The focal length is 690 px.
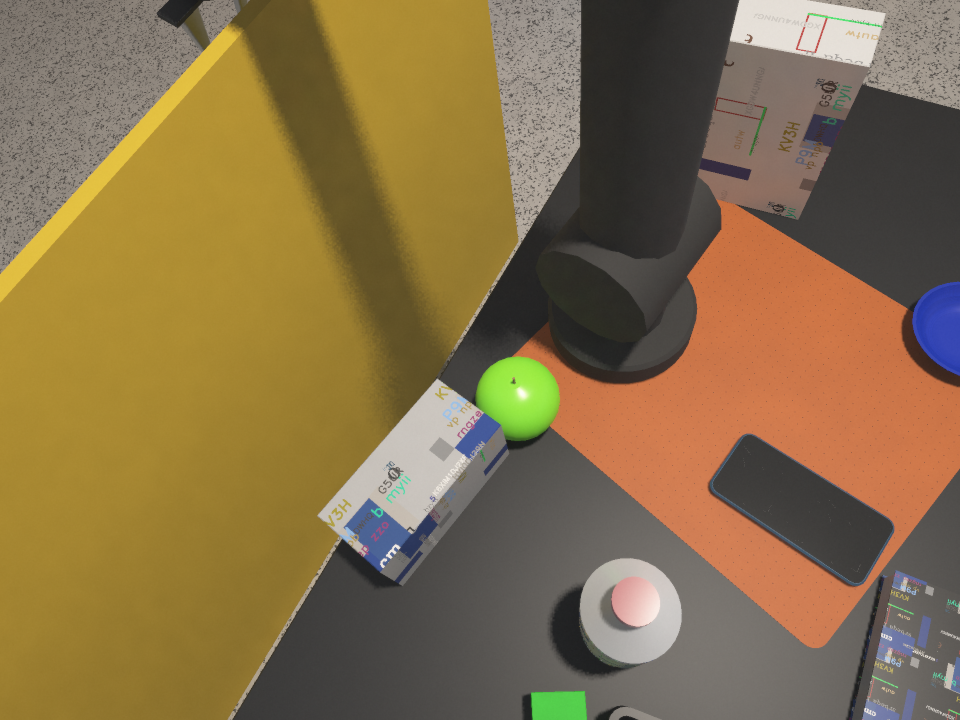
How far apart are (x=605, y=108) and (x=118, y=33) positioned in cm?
209.4

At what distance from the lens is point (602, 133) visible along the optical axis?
42.7 centimetres

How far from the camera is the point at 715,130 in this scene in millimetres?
668

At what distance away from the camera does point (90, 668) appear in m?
0.786

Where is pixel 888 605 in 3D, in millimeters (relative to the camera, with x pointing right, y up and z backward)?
(318, -191, -537)

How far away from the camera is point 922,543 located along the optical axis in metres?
0.577

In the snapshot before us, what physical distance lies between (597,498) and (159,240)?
464mm

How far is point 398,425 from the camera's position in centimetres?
59.5

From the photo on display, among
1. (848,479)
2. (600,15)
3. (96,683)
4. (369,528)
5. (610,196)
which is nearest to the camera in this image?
(600,15)

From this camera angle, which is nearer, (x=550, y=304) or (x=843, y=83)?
(x=843, y=83)

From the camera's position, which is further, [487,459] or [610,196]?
[487,459]

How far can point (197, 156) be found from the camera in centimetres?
63.0

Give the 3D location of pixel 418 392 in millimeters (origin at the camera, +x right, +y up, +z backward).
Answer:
(-119, -63, -1337)

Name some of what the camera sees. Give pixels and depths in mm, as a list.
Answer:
- box (417, 482): 571 mm
- bottle (629, 613): 434 mm

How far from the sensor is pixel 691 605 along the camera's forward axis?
1.900ft

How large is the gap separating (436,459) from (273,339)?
363mm

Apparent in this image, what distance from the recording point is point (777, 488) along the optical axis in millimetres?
603

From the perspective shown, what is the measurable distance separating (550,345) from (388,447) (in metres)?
0.207
